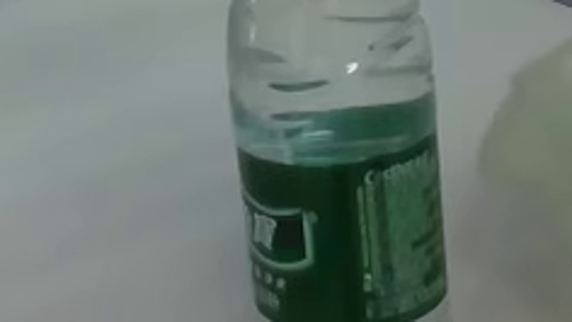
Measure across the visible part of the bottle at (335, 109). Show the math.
True size ≈ 5.6 cm
Edges: (233, 117), (431, 102)
Size in pixels = √((431 - 233)² + (117 - 102)²) = 199 px
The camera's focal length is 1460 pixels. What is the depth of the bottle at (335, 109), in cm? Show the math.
Distance from the camera = focal length · true size / size in pixels = 1460 · 5.6 / 199 = 41.1 cm
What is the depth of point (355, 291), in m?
0.412
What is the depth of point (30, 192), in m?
0.614
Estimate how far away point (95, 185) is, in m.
0.614
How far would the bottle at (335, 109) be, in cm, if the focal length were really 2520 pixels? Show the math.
Distance from the camera = focal length · true size / size in pixels = 2520 · 5.6 / 199 = 70.9 cm
